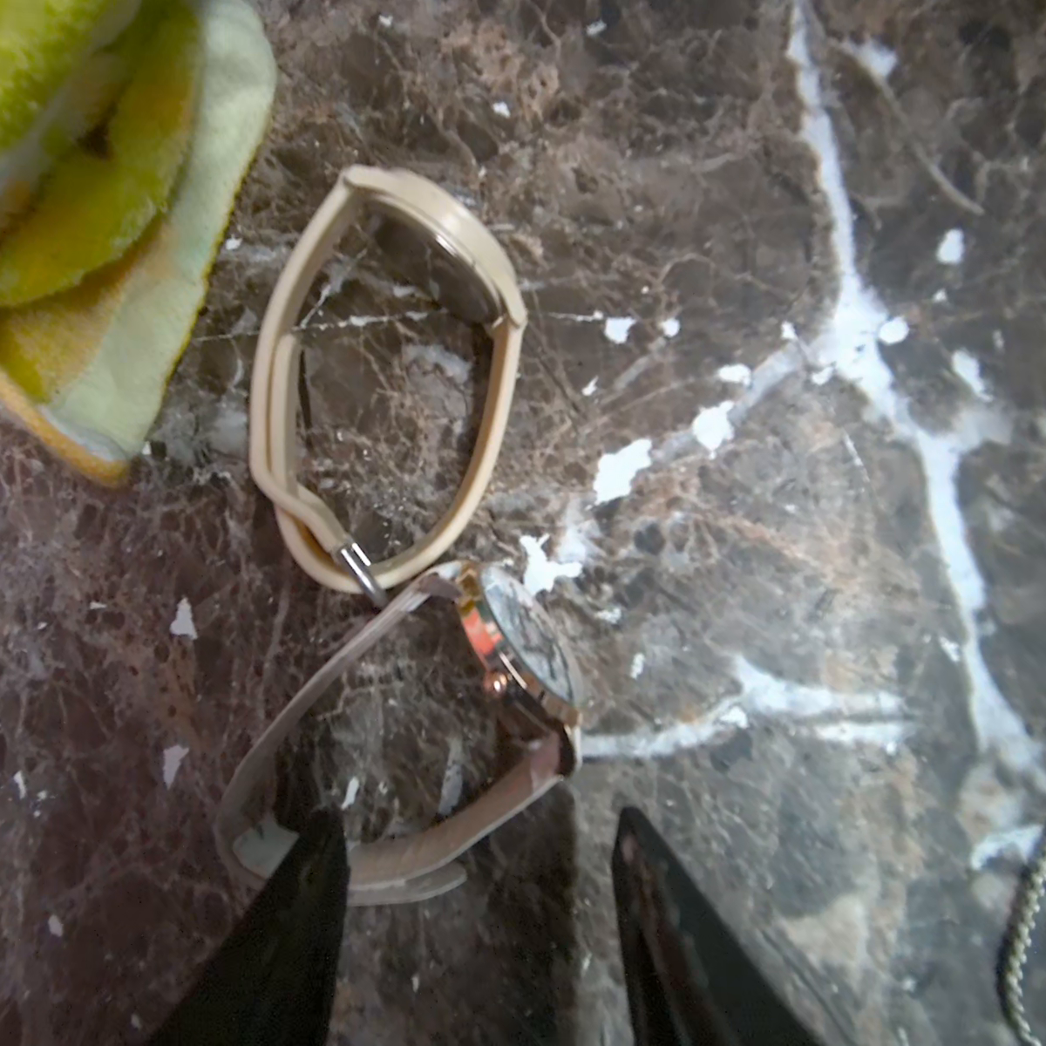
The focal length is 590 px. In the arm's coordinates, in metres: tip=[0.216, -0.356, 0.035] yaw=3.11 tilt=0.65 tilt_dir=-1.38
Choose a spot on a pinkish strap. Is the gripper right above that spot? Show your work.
Pinkish strap: pixel (491, 808)
Spot straight below the gripper: (490, 806)
Offset right in the image ≈ 0.000 m
Offset up in the image ≈ 0.000 m
Image right, in the arm's axes = (cos(yaw), sin(yaw)) = (cos(3.11), sin(3.11)) = (-1.000, 0.032)
Image up, in the arm's axes = (-sin(yaw), cos(yaw)) = (-0.032, -1.000)
Move = offset right · image right + offset up · image up = 0.000 · (-1.000, 0.032) + 0.000 · (-0.032, -1.000) = (0.000, 0.000) m
New position = tip + move = (0.216, -0.356) + (0.000, 0.000) = (0.216, -0.356) m
Distance to move = √(0.000² + 0.000²) = 0.000 m
Lined up (within 0.02 m)? 0.000 < 0.02, so yes
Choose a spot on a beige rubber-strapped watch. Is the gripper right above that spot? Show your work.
Beige rubber-strapped watch: pixel (378, 363)
Spot straight below the gripper: (490, 806)
Offset right in the image ≈ -0.025 m
Offset up in the image ≈ 0.085 m
Image right, in the arm's axes = (cos(yaw), sin(yaw)) = (cos(3.11), sin(3.11)) = (-1.000, 0.032)
Image up, in the arm's axes = (-sin(yaw), cos(yaw)) = (-0.032, -1.000)
Move = offset right · image right + offset up · image up = -0.025 · (-1.000, 0.032) + 0.085 · (-0.032, -1.000) = (0.022, -0.086) m
New position = tip + move = (0.216, -0.356) + (0.022, -0.086) = (0.238, -0.442) m
Distance to move = √(0.022² + (-0.086)²) = 0.089 m
Lined up (within 0.02 m)? 0.089 ≥ 0.02, so no
